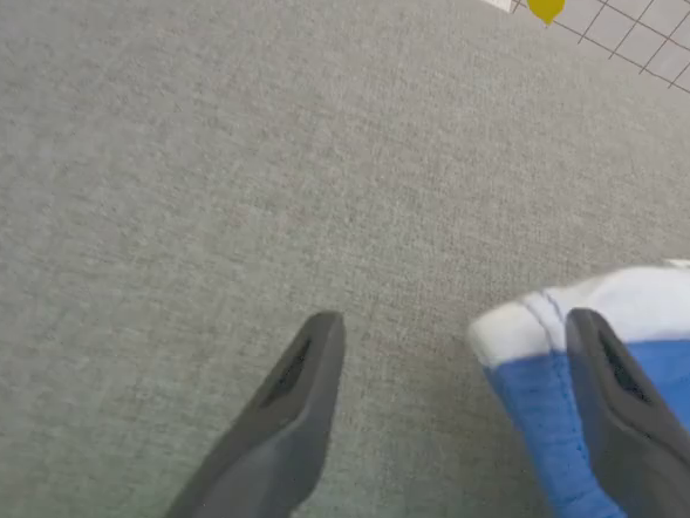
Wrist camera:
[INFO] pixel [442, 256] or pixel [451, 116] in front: pixel [442, 256]
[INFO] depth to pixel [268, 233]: 15.2 cm
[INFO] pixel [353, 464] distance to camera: 12.3 cm
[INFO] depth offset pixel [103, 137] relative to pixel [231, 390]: 3.1 cm
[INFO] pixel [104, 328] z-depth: 13.0 cm
